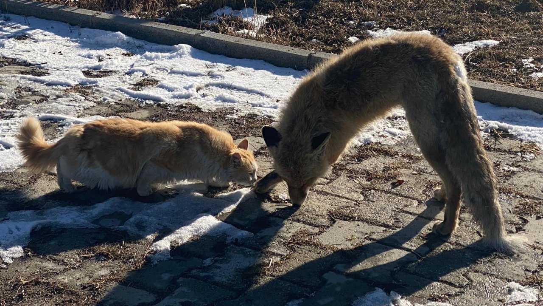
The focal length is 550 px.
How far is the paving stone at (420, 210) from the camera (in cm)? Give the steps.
Edge pixels: (403, 208), (442, 219)
Real span ~ 37.7 cm
Span in pixels = sqrt((442 - 403)**2 + (219 - 208)**2) = 41 px
Depth = focal length * real span / span in pixels = 550 * 37.7 / 41 = 505.7 cm
